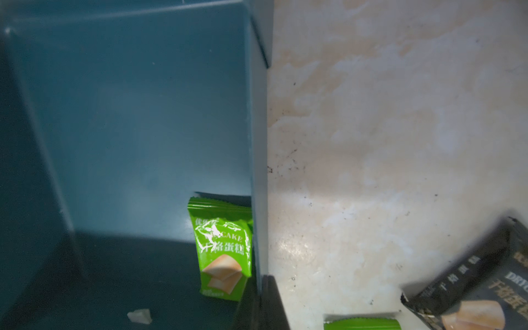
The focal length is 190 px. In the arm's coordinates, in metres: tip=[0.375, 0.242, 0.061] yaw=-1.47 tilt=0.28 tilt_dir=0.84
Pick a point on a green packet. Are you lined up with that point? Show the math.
Green packet: at (222, 221)
Spot straight below the gripper: (280, 226)
Gap right in the image ≈ -0.036 m
Gap up in the image ≈ 0.014 m
Image right, in the arm's axes = (cos(yaw), sin(yaw)) = (cos(-1.47), sin(-1.47)) = (0.101, -0.995)
Image up, in the arm's axes = (-sin(yaw), cos(yaw)) = (0.995, 0.101)
Move = gap right × image right + gap up × image up = -0.036 × (0.101, -0.995) + 0.014 × (0.995, 0.101) = (0.010, 0.037) m
New position = tip + move = (0.375, 0.242) + (0.010, 0.037) = (0.385, 0.279) m
Distance to move = √(0.010² + 0.037²) = 0.038 m
Lined up (within 0.02 m)? 0.038 ≥ 0.02, so no
